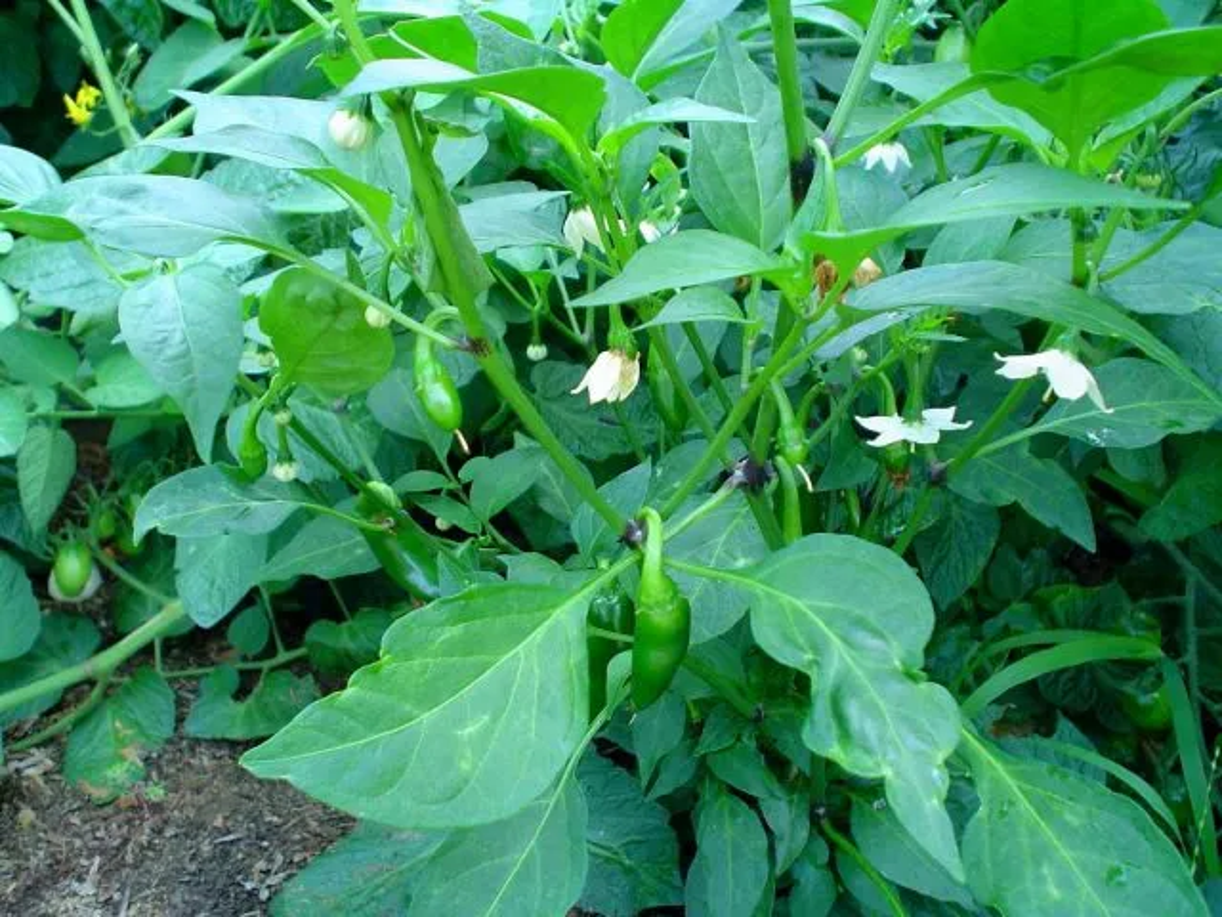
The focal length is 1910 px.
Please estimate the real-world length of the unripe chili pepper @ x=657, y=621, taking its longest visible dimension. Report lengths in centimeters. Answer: 4.4 cm
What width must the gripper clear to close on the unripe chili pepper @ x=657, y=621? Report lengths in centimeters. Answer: 1.3 cm
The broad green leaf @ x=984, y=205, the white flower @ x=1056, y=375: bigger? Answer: the broad green leaf
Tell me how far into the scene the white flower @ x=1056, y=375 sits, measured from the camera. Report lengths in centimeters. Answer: 50.4 cm
